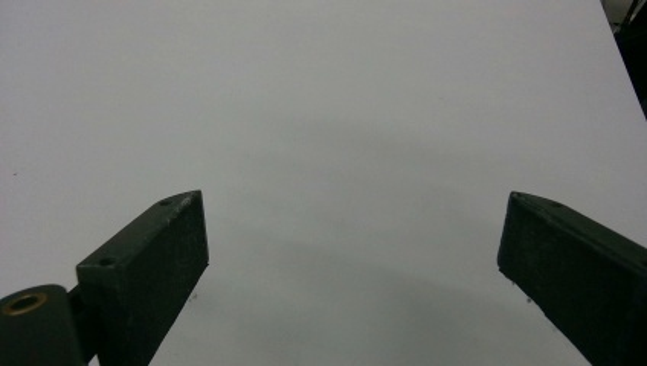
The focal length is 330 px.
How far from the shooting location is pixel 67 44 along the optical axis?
20.1 cm

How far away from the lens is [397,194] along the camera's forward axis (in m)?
0.149

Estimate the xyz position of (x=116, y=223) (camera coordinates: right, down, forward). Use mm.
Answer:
(-84, 17, 135)

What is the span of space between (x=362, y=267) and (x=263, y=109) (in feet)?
0.323

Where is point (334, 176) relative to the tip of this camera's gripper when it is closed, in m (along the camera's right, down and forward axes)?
(-0.003, -0.010, 0.041)

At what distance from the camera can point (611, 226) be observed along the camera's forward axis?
144 millimetres

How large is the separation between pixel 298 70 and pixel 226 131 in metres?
0.060

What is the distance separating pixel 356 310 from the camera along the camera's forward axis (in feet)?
0.393

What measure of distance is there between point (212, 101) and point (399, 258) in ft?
0.410

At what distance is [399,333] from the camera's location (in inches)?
4.57

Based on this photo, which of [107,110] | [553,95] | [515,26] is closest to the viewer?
[107,110]

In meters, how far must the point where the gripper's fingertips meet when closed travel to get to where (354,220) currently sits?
0.030

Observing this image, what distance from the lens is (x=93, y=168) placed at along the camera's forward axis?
0.495 feet

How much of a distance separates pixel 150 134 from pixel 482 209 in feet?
0.528

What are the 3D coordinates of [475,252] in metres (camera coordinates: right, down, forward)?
(0.062, 0.028, 0.135)

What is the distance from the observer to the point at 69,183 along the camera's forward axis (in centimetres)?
14.6

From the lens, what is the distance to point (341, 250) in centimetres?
13.3

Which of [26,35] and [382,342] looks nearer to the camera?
[382,342]

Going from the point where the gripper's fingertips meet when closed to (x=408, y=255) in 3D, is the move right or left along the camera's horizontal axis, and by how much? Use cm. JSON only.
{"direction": "right", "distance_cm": 2.5}

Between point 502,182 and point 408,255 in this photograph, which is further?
point 502,182

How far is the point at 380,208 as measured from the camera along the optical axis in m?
0.145

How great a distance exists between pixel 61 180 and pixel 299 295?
11.8 centimetres

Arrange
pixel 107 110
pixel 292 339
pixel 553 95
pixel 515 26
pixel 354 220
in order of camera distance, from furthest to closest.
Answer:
pixel 515 26, pixel 553 95, pixel 107 110, pixel 354 220, pixel 292 339

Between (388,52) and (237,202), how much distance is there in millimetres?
137

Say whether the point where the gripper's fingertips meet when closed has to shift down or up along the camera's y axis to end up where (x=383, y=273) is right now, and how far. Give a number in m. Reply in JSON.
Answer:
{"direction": "down", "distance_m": 0.029}

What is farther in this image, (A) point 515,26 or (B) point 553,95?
(A) point 515,26

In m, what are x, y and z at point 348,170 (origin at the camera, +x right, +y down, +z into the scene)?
(0.012, -0.006, 0.156)
